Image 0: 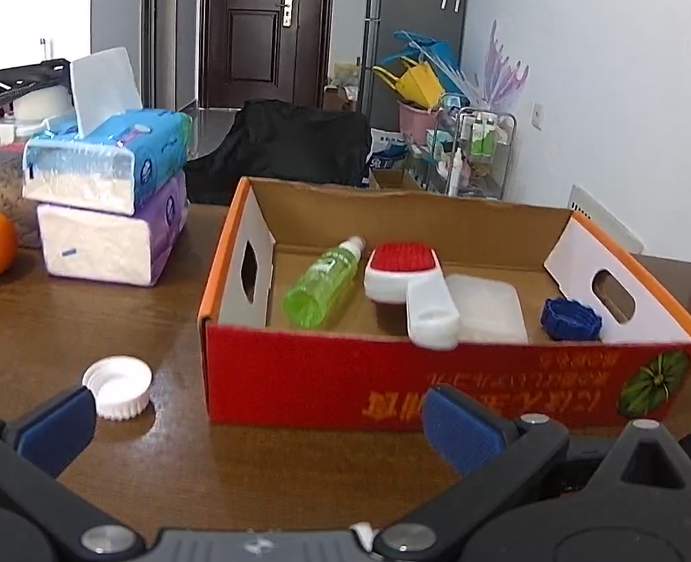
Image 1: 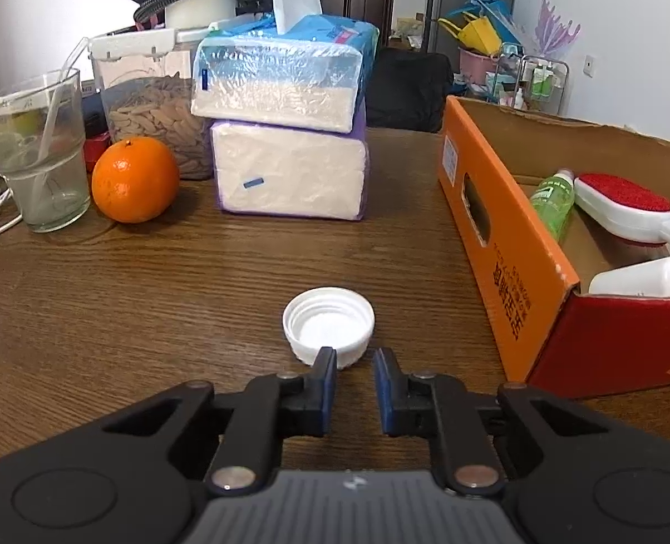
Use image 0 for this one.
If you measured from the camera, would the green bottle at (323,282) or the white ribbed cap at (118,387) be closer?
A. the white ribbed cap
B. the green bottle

A

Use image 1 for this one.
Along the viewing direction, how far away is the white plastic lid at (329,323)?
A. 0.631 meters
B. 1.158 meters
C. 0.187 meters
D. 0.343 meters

C

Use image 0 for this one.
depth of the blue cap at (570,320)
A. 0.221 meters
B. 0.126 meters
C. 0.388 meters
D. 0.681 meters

C

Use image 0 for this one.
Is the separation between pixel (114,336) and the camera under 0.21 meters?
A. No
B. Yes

A

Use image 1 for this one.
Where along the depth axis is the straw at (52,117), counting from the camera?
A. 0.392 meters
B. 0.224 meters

B

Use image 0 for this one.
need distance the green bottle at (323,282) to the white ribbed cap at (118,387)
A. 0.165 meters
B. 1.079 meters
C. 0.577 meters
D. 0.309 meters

A

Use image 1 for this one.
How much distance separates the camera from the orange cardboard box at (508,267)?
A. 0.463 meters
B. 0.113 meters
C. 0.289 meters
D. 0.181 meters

D

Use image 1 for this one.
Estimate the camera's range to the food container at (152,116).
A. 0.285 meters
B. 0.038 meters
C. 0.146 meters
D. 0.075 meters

A

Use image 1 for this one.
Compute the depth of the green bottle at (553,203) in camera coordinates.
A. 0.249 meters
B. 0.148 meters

A

